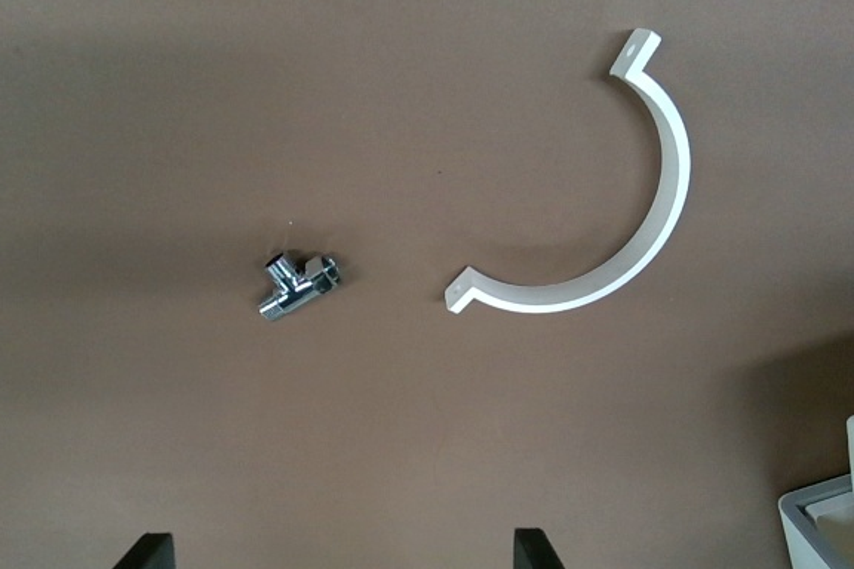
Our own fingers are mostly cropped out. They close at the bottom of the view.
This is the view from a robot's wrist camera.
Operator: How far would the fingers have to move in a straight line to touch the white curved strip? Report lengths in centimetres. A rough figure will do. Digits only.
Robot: 25
